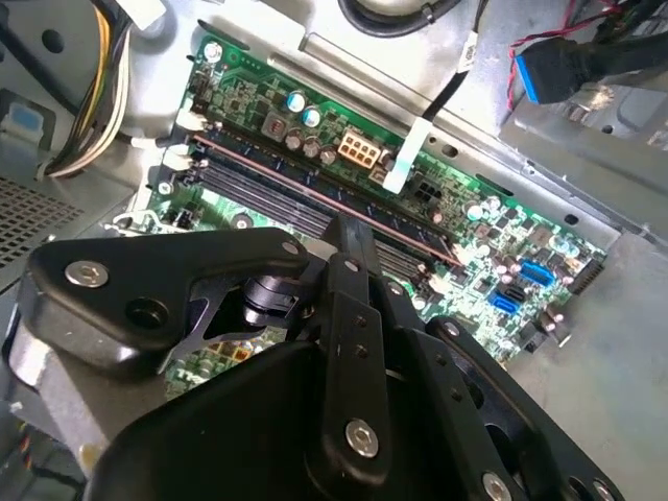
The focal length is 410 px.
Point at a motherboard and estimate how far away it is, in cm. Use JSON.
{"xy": [282, 157], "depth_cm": 19.7}
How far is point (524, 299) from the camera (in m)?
0.244
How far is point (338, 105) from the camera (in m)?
0.199
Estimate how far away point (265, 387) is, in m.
0.073
